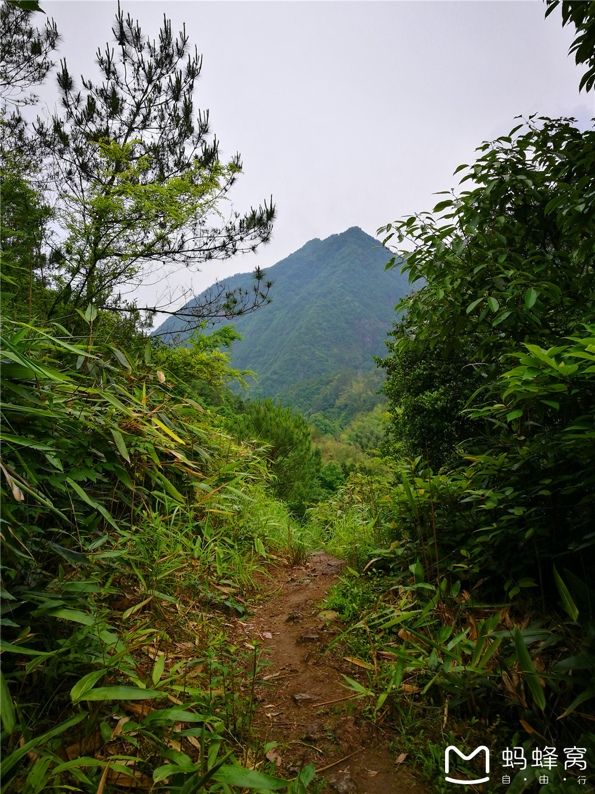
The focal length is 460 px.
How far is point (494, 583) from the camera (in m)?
1.532
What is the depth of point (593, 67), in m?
1.497
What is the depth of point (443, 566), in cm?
157.2
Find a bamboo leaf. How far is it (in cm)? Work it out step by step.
Location: (119, 694)
Edges: (81, 694), (165, 693)
Size in pixels = sqrt((165 - 81)^2 + (694 - 693)^2) = 84 px
Actual size ≈ 20.0 cm
Depth = focal length * actual size / size in pixels = 460 * 20.0 / 84 = 109.5 cm
